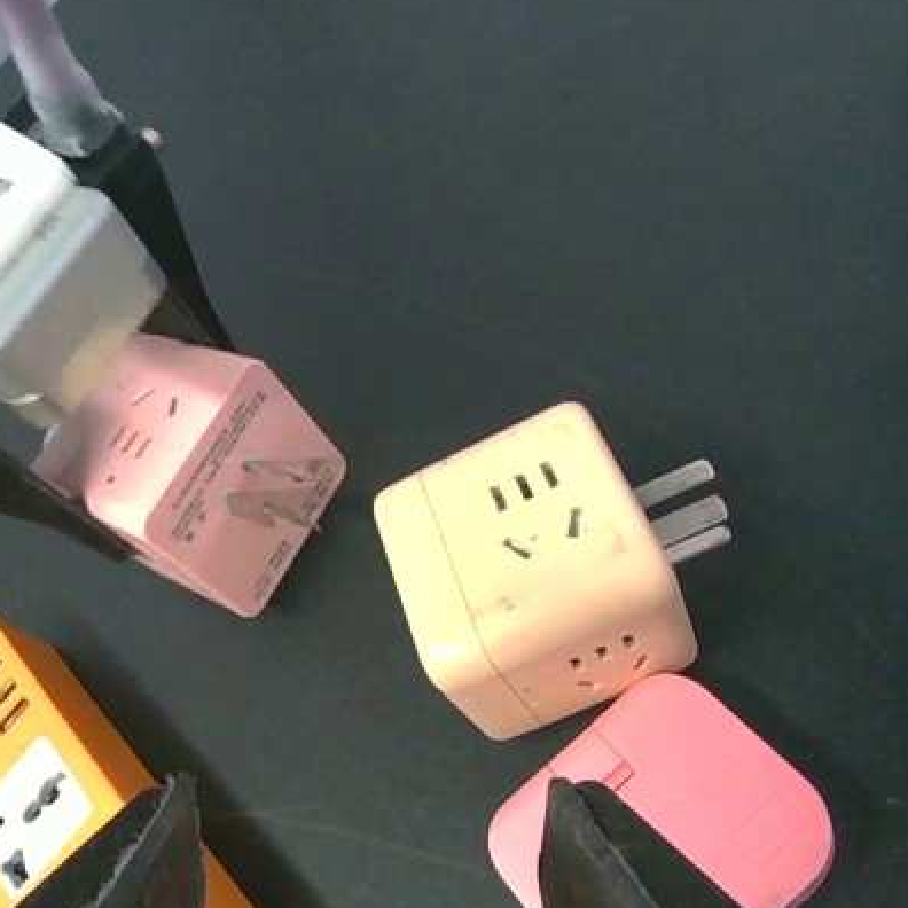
> Should someone push the pink plastic socket cube @ [196, 457] leftward, as the camera sees it, to bring it within the gripper's reach?
no
> If only the right half of the picture were kept, would the pink plastic socket cube @ [196, 457] be cropped out?
yes
